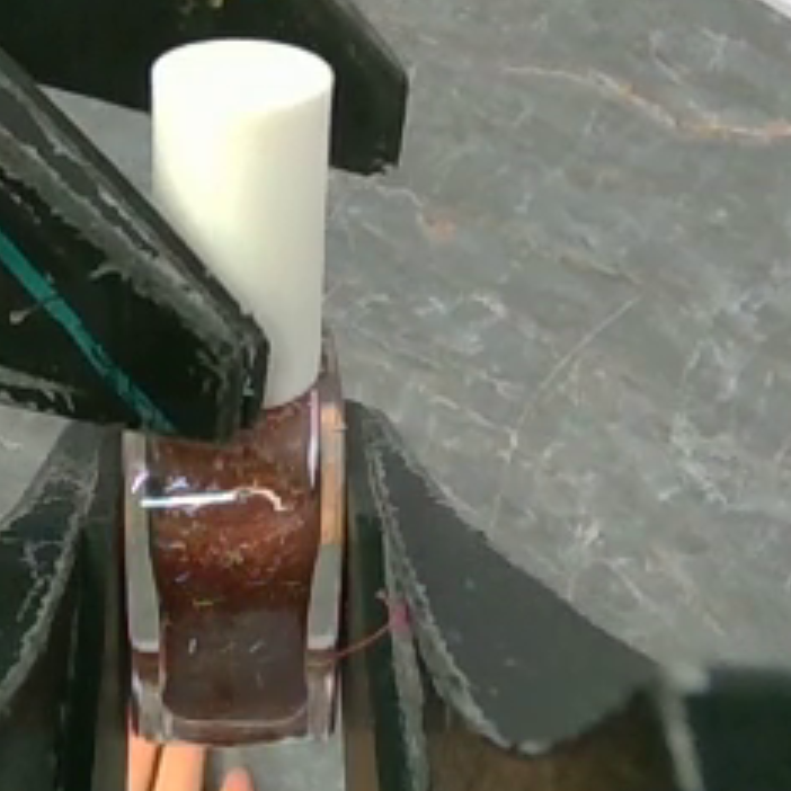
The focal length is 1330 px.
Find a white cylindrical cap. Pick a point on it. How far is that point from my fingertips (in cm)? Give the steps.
Where the fingertips would meet: pixel (243, 434), depth ≈ 14.9 cm
White cylindrical cap: pixel (241, 103), depth ≈ 10.6 cm
Ahead = object depth - fingertip depth = 10.6 - 14.9 = -4.3 cm
Right of the fingertips ≈ 0.0 cm
Down from the fingertips ≈ -3.2 cm
Total distance = √(ahead² + right² + down²) = √((-4.3)² + 0.0² + (-3.2)²) = 5.4 cm
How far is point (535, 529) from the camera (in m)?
0.596
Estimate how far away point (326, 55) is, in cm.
15.0
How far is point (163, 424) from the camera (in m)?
0.114
